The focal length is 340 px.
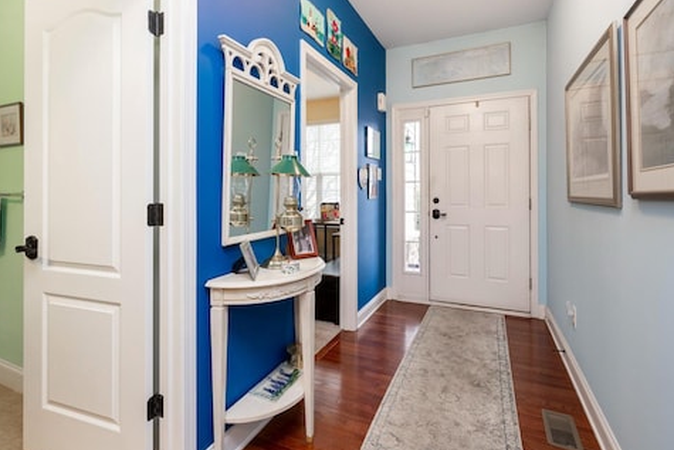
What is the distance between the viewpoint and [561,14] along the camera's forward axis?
8.26ft

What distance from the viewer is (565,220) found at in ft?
8.41

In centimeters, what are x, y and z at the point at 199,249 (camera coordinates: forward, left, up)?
(141, 57, -9)

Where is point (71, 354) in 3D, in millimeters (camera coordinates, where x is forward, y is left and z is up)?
(1474, 1131, -540)

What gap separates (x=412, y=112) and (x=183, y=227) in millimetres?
3023

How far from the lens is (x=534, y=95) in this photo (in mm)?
3227

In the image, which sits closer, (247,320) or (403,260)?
(247,320)

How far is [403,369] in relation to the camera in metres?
2.43

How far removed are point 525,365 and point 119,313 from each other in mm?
2516

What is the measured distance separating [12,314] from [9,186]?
79 centimetres

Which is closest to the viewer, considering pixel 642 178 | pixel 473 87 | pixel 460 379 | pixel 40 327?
pixel 642 178

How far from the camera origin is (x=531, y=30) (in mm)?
3193

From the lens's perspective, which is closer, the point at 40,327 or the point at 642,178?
the point at 642,178

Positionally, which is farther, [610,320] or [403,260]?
[403,260]

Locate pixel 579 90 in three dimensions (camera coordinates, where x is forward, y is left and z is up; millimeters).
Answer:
(2010, -1432, 808)

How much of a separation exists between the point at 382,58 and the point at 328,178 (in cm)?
209

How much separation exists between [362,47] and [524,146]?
1.83 metres

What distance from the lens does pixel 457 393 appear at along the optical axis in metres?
2.15

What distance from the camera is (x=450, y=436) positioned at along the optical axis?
1.80 metres

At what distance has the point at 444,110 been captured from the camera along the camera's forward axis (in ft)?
11.6

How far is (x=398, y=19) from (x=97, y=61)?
8.64 feet

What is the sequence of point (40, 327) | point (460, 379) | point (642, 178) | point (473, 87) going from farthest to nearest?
point (473, 87) > point (460, 379) > point (40, 327) > point (642, 178)

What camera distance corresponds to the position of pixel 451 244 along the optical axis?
12.0 feet
